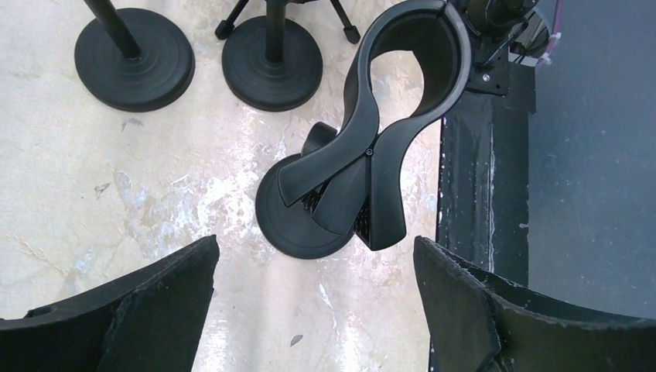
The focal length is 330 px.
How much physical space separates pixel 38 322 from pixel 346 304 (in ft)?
0.997

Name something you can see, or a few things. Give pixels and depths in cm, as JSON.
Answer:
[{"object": "clip stand", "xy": [371, 155], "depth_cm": 12.1}]

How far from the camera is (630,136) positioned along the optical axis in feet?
1.447

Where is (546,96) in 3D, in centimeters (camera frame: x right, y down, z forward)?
(27.8, -12.0, 42.8)

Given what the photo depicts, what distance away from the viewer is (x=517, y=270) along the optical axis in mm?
375

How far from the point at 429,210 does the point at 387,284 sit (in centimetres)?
9.6

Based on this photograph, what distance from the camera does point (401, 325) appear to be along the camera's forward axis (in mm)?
347

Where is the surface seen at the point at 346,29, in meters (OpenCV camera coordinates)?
(0.016, -0.186, 0.385)

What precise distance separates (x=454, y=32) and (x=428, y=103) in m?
0.028

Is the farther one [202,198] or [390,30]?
[202,198]

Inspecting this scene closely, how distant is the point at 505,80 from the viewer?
41.6 centimetres

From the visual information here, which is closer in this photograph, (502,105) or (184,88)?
(184,88)

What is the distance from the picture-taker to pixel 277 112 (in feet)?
1.195

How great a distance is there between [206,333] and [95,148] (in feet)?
0.689

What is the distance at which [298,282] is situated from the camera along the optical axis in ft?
1.101

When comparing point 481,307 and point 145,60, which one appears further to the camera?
point 145,60

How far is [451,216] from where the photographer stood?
1.236 ft

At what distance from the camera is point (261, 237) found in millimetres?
337
